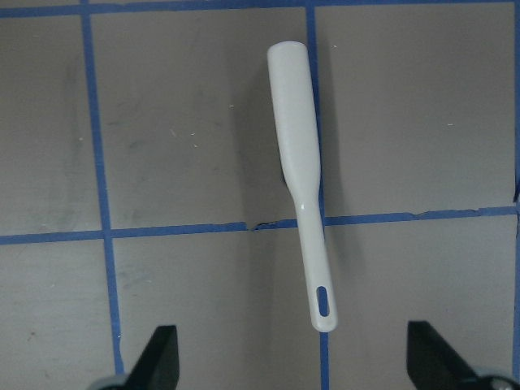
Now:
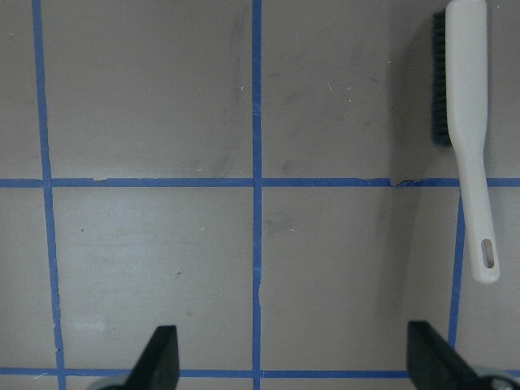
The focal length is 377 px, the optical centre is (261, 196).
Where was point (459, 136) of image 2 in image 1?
[292, 181]
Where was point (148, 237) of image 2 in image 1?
out of view
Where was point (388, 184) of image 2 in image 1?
[244, 228]
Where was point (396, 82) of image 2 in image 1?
[241, 125]
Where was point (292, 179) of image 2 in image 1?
[144, 229]
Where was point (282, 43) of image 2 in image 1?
[119, 91]
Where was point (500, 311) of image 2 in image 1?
[370, 348]
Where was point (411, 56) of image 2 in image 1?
[253, 99]
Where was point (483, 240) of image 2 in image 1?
[318, 288]
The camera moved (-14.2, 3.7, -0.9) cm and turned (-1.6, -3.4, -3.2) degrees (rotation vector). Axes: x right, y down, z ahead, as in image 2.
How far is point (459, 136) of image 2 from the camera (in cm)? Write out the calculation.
Same point in image 1: (292, 181)
Lens distortion: small
Without the rotation = (292, 181) rotated by (1.6, 3.4, 3.2) degrees = (316, 173)
Shift in x = 316 - 459 = -143 px
Pixels from centre = 316 - 261 = 55 px
Depth = (focal length * move right - pixels from centre * move ahead) / shift = (377 * (-14.2) - 55 * (-0.9)) / (-143) = (-5353.4 - (-49.5)) / (-143) = -5303.9 / (-143) = 37.1 cm
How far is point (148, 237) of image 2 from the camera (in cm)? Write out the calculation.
Same point in image 1: out of view, so can't triangulate
Estimated depth: about 44.7 cm
